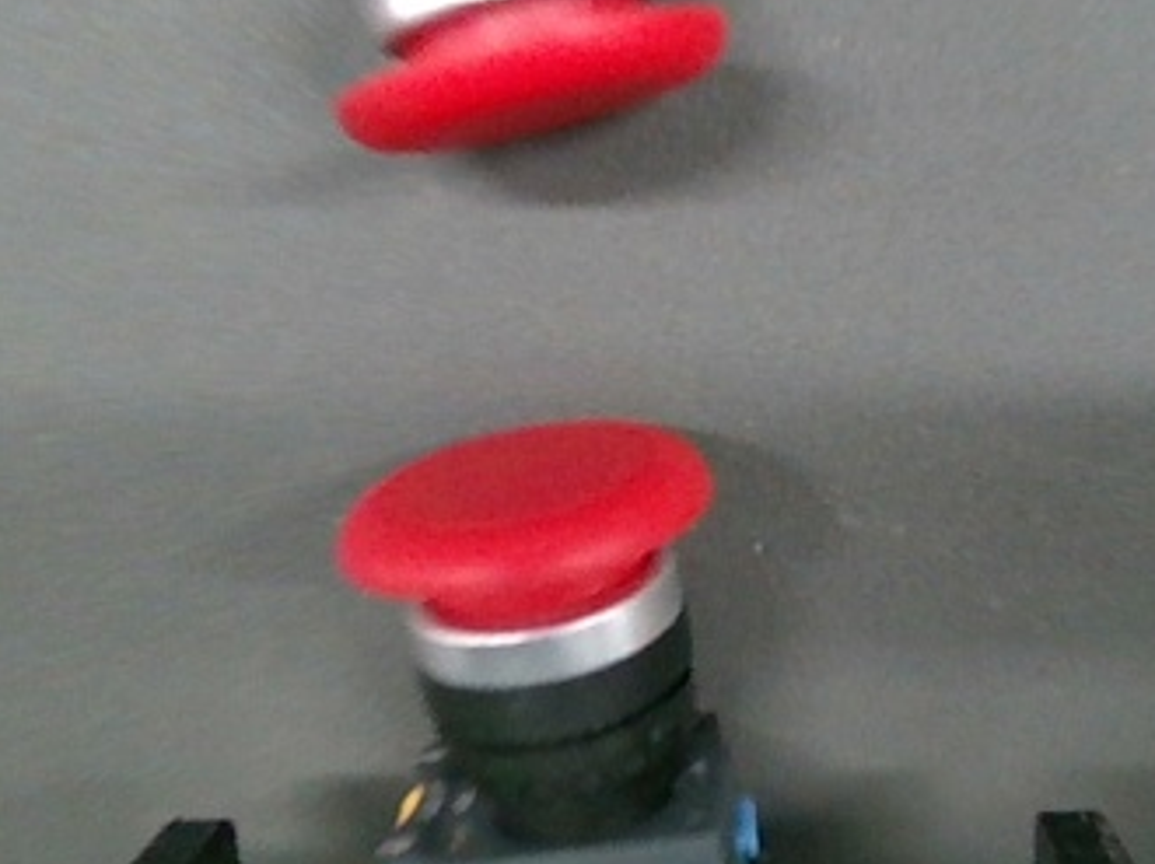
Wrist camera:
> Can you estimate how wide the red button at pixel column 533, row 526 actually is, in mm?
The red button at pixel column 533, row 526: about 38 millimeters.
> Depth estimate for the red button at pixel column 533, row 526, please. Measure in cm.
Somewhere near 13.4 centimeters.
